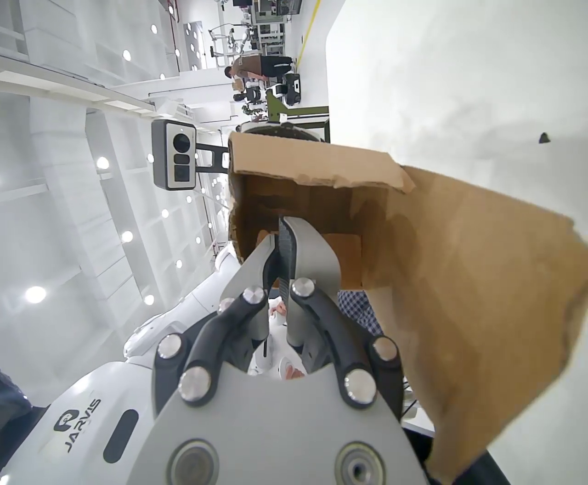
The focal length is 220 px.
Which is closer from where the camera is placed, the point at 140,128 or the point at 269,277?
the point at 269,277

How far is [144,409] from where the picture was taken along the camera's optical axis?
0.307m

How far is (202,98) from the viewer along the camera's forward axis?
13.832 feet

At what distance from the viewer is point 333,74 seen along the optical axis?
0.483 meters

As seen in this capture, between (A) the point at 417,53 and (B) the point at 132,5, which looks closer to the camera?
(A) the point at 417,53

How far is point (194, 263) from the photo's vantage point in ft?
20.158

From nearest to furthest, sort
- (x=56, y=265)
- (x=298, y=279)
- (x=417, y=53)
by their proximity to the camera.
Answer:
(x=298, y=279), (x=417, y=53), (x=56, y=265)

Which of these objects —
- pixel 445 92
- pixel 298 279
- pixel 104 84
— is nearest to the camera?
pixel 298 279

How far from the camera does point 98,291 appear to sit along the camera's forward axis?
358.3cm

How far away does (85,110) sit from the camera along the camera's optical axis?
11.565 ft

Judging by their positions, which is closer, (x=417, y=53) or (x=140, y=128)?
(x=417, y=53)

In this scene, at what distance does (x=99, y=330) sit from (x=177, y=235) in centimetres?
259.7

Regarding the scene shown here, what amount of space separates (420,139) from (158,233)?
5703 millimetres

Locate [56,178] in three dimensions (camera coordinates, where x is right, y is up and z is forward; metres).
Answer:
(-3.655, 0.810, 3.071)

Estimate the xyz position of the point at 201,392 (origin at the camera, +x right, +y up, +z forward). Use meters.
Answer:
(-0.022, -0.039, 0.050)

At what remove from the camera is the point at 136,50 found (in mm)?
4137

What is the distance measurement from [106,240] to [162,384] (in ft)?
16.433

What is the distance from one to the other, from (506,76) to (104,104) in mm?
5444

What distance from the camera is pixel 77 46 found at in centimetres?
302.5

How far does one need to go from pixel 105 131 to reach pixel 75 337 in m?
3.657

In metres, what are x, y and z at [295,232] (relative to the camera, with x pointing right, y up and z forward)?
(0.002, 0.000, 0.106)

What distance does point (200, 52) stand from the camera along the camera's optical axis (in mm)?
4967

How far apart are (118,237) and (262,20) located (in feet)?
14.359
